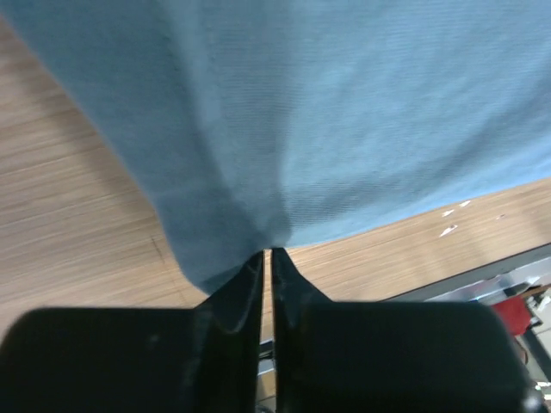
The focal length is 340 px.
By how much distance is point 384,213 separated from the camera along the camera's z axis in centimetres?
15.4

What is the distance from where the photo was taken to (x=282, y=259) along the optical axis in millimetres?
121

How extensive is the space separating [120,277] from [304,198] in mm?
81

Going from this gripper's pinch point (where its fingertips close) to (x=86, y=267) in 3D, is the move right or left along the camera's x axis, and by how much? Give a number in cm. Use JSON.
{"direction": "left", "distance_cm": 6.5}

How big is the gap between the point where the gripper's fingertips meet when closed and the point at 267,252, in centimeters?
0.3

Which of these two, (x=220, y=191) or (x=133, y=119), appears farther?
(x=220, y=191)

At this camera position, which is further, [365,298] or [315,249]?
[365,298]

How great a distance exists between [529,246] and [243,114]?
488 mm

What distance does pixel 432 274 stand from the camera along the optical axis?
37.9cm

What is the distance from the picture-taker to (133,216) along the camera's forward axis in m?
0.103

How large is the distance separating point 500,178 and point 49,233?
0.187 metres

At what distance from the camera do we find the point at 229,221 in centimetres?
11.9

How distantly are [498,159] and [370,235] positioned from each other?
0.236 ft

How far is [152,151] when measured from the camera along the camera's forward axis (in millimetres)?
81

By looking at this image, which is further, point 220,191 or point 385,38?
point 220,191

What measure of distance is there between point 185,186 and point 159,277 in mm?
70

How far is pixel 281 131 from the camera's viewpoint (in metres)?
0.089

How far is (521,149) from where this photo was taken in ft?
0.451

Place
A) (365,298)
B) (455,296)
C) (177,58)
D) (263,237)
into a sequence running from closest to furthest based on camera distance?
(177,58)
(263,237)
(365,298)
(455,296)

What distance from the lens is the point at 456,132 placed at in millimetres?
115

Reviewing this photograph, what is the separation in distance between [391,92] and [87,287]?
5.22 inches

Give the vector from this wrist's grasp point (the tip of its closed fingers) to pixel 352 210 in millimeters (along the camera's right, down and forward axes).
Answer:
(35, -17, -10)

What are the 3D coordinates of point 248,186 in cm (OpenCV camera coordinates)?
(-0.9, -0.7, 10.5)

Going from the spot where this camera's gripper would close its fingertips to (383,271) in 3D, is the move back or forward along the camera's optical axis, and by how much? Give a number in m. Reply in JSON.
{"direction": "forward", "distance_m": 0.134}

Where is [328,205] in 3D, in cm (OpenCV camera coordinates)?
(2.0, -0.1, 13.0)

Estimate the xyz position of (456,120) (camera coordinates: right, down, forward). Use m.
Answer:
(0.059, -0.029, 0.110)

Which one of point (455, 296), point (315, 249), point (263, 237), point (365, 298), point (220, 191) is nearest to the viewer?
point (220, 191)
